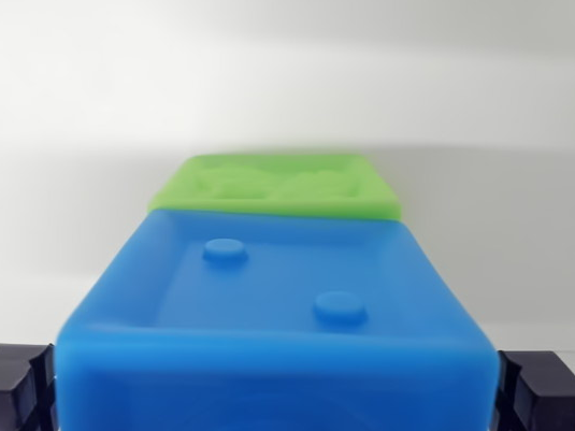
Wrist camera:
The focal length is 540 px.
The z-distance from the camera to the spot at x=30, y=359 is 10 centimeters.
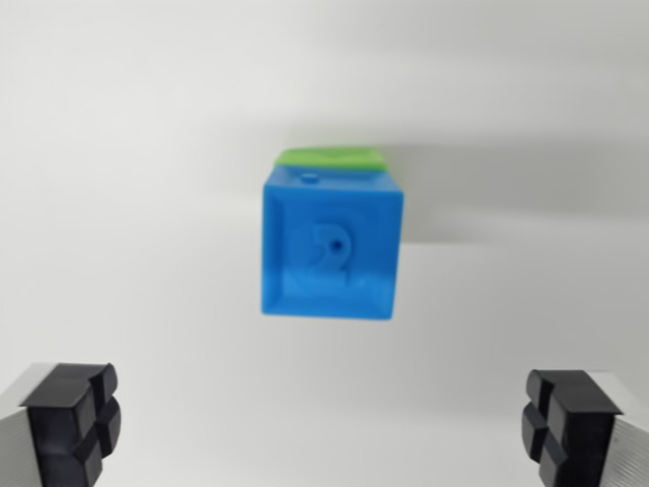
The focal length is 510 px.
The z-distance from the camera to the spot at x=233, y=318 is 32 centimeters.
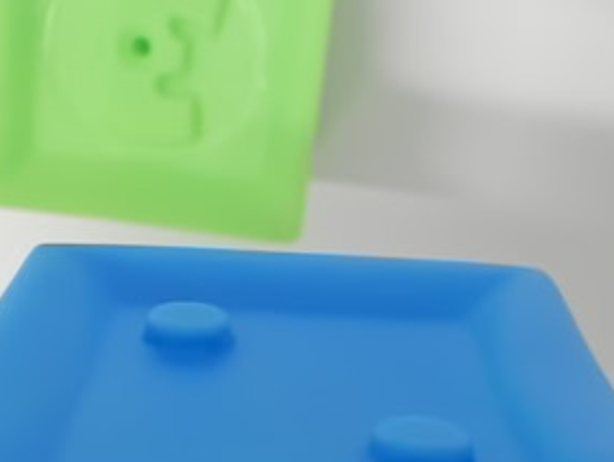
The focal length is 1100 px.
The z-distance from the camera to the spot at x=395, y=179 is 23 centimeters.
